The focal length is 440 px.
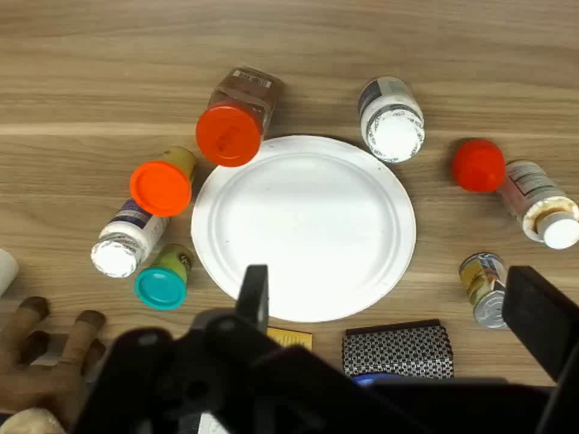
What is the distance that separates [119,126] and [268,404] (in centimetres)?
37.8

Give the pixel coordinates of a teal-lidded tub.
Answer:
[164,280]

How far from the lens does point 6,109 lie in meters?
0.42

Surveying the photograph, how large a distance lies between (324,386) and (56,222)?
1.539 feet

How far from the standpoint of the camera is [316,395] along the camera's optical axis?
3.28 inches

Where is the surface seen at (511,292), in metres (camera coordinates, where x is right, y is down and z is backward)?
(0.078, 0.027, -0.153)

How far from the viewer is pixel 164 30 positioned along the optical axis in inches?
14.53

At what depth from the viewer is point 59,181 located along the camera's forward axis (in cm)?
45.3

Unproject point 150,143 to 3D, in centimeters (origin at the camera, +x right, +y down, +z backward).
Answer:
(-13.0, -6.9, -42.2)

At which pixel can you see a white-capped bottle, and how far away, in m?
[540,202], 0.332 m

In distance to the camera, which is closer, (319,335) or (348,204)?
(348,204)

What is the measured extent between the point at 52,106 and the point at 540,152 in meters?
0.44

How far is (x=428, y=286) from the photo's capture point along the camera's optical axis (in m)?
0.48

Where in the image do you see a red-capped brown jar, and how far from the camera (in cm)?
[242,115], 29.0 cm

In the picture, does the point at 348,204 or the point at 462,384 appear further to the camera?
the point at 348,204

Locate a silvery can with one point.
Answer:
[483, 286]

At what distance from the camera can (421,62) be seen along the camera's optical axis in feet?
1.18

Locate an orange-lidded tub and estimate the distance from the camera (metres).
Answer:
[162, 184], 0.383 metres

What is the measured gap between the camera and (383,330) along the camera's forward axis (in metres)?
0.50

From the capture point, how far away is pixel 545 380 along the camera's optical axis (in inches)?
20.93

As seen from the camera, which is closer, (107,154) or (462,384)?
(462,384)

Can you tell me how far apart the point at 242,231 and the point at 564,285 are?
345mm

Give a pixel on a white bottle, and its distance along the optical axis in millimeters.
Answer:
[131, 239], 391 millimeters
